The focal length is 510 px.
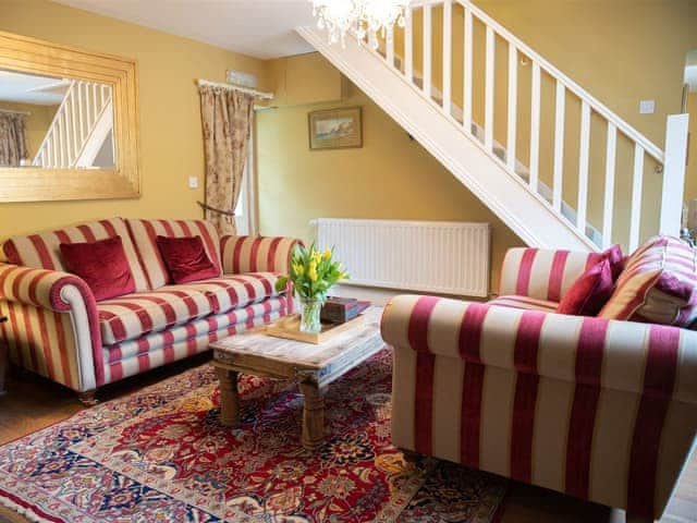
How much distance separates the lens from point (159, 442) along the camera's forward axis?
2.30m

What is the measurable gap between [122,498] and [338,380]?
1.37m

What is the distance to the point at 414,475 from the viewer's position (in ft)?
6.64

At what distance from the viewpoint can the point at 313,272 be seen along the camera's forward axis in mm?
2385

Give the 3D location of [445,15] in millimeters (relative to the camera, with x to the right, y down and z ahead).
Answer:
(701, -1767, 3656)

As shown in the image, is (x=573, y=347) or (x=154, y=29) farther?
(x=154, y=29)

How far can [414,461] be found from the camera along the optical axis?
204 cm

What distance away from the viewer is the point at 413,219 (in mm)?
4777

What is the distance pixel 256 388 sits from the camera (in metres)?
2.89

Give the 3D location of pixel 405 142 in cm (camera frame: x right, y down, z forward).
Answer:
(53, -111, 471)

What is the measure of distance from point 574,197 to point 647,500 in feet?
9.78

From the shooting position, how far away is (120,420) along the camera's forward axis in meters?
2.54

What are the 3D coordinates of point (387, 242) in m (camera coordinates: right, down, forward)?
(0.37, -0.18, 4.81)

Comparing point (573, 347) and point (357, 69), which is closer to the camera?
point (573, 347)

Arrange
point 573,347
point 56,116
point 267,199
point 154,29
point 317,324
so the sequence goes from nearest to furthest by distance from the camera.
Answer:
1. point 573,347
2. point 317,324
3. point 56,116
4. point 154,29
5. point 267,199

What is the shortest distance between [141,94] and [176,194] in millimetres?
858

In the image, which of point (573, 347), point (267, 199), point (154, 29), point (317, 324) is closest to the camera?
point (573, 347)

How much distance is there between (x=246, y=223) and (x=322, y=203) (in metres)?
1.02

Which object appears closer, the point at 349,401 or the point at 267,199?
the point at 349,401

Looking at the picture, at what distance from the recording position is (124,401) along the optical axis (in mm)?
2766

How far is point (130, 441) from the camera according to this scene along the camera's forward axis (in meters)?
2.32

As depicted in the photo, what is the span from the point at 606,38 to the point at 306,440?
11.9 ft

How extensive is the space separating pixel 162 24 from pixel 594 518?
14.1ft
